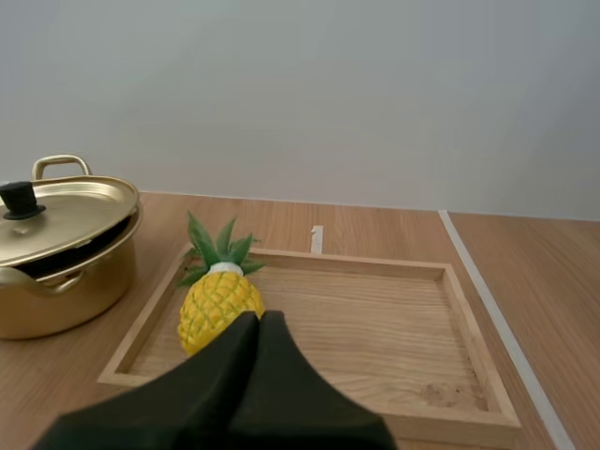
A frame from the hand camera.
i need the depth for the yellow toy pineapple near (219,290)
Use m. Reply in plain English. The camera is 0.243 metres from the yellow toy pineapple near (219,290).
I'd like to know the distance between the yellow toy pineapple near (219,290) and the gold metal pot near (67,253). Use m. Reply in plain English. I'd say 0.114 metres.
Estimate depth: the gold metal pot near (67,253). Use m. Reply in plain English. About 0.254 metres.
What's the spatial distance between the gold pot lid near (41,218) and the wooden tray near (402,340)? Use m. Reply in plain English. I'd say 0.297 metres.
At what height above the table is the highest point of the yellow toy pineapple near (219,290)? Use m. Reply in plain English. Its top is 0.069 metres up.
